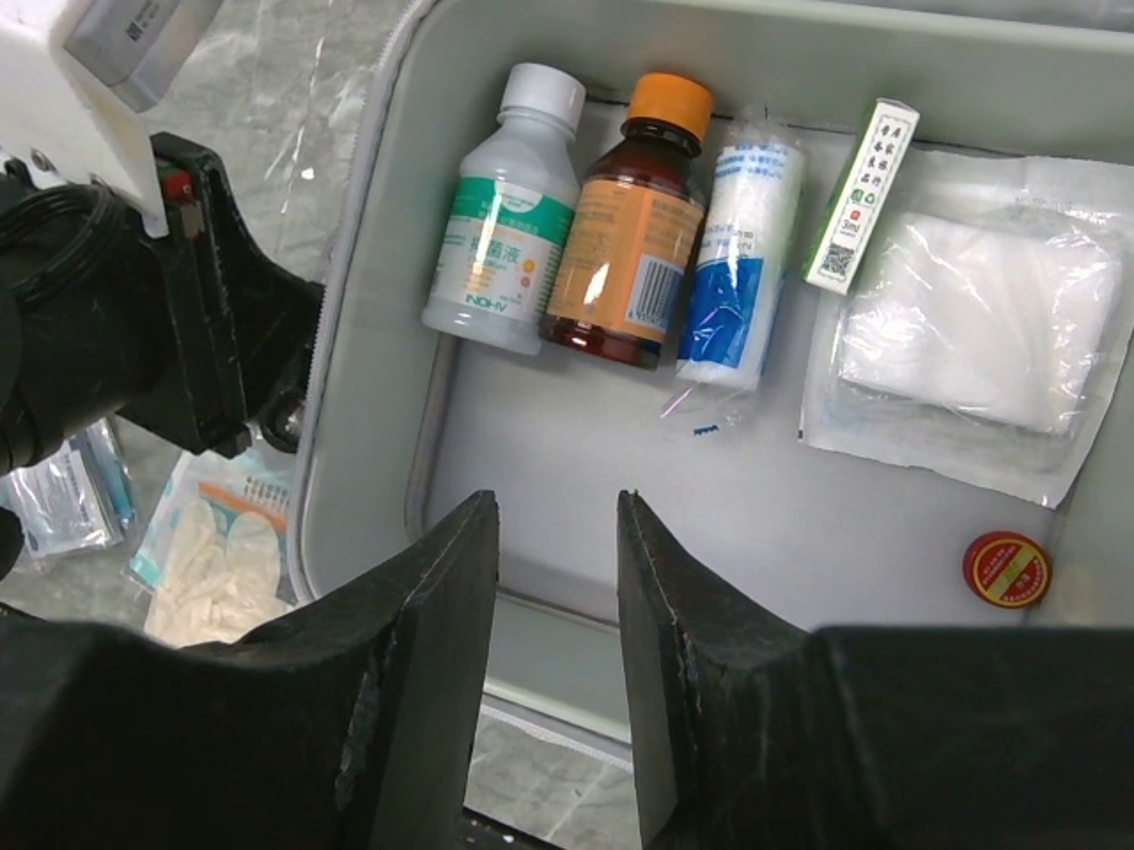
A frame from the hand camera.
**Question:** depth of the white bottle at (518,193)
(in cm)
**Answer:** about 23.9 cm

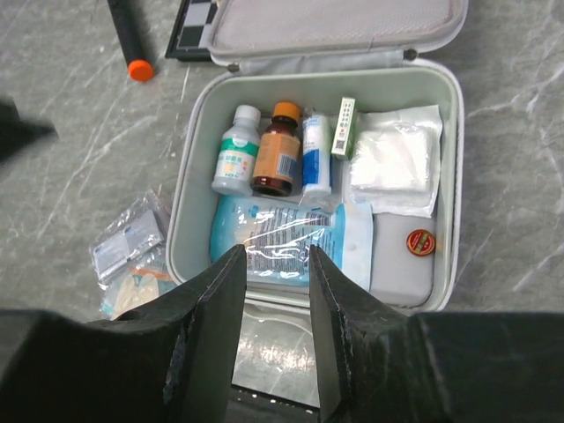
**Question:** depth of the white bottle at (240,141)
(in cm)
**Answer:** about 37.4 cm

